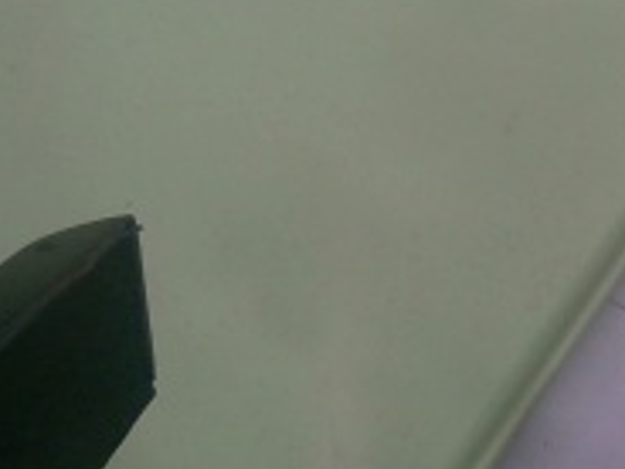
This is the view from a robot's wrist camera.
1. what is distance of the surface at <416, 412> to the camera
roughly 6.8 in
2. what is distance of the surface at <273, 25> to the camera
roughly 8.9 in
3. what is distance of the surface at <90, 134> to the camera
roughly 8.8 in
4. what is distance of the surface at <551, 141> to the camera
roughly 7.6 in
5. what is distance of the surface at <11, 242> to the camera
roughly 8.4 in
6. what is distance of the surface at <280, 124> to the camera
roughly 8.3 in
